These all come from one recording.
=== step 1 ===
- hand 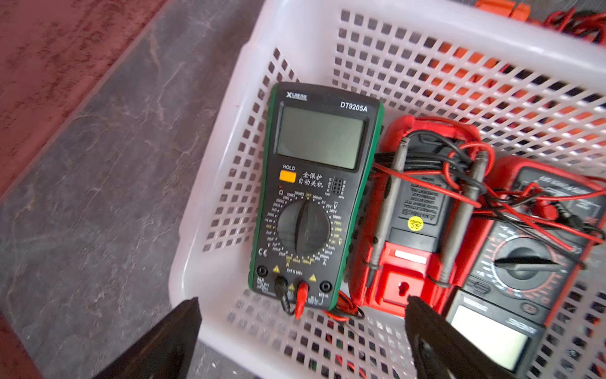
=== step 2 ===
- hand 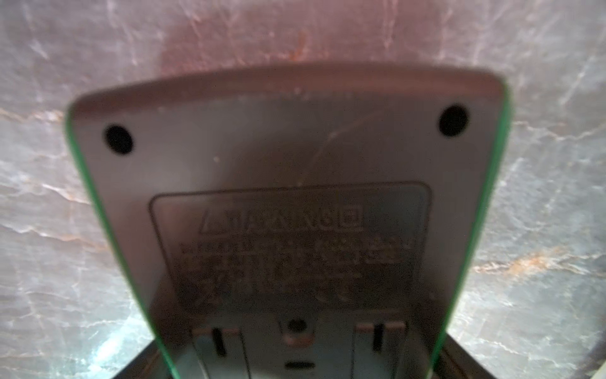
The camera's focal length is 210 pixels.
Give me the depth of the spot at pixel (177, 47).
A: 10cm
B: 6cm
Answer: B
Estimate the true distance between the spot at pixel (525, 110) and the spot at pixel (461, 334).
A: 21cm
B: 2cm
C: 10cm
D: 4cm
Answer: C
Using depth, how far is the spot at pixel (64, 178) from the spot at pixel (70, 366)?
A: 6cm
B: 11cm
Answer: B
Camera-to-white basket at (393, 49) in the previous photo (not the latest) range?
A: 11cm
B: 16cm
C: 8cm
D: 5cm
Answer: B
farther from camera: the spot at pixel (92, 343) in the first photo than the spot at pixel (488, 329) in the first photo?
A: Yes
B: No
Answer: A
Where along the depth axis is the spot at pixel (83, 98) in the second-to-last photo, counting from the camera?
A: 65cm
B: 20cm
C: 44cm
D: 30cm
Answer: D
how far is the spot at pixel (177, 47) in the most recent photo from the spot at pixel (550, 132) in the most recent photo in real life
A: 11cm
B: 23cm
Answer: A
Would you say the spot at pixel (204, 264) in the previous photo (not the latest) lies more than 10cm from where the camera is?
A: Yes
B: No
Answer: A
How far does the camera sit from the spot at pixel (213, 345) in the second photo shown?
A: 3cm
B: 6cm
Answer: B
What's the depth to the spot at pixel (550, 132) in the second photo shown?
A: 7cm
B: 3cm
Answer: A
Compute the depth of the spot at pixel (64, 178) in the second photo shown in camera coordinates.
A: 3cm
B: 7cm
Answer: B
